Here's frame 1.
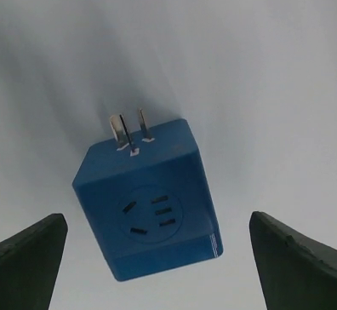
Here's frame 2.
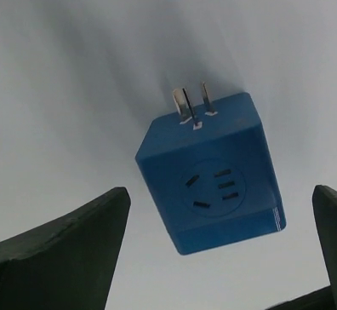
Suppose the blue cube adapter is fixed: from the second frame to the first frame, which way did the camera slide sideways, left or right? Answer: Right.
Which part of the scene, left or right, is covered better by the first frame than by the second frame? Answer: Right.
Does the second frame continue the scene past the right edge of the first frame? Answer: No.
